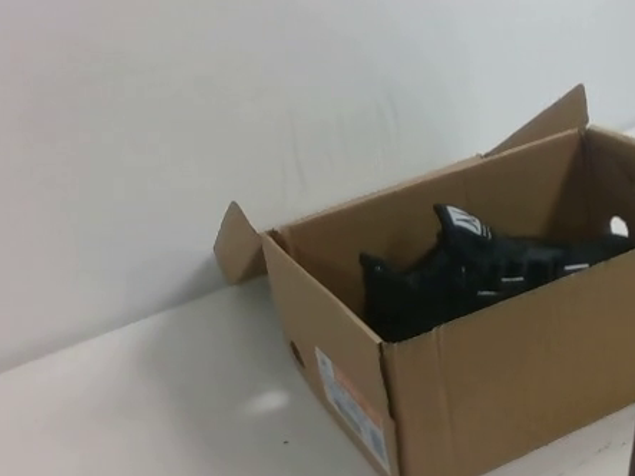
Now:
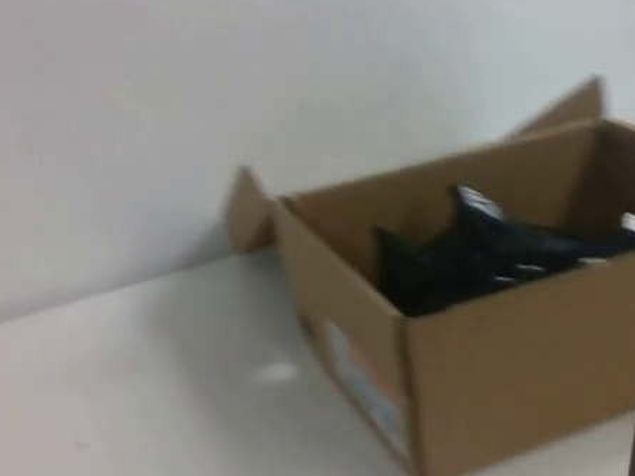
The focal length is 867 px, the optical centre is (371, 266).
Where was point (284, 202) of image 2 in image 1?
[272, 236]
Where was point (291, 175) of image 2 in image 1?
[279, 204]
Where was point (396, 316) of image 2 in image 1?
[378, 342]
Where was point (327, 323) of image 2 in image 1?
[316, 350]
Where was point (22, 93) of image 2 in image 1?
[5, 145]
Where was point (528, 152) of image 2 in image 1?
[507, 165]
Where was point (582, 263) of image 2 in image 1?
[566, 271]
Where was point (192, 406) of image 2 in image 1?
[189, 442]
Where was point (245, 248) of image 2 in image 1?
[237, 280]
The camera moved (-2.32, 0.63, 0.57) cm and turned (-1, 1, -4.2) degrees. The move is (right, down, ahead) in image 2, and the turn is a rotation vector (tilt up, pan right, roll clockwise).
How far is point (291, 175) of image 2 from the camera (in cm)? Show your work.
Match in image 1: (279, 204)
Lens distortion: small
With the camera's turn undone = (279, 204) rotated by (1, -1, 4.2) degrees = (269, 181)
Parallax in x = 269 - 291 = -22 px
Pixels from centre = 269 - 371 = -102 px
Depth = (focal length · move right - pixels from centre · move ahead) / parallax = (867 · (-2.32) - (-102) · 0.57) / (-22) = (-2011.44 - (-58.14)) / (-22) = -1953.3 / (-22) = 88.8 cm
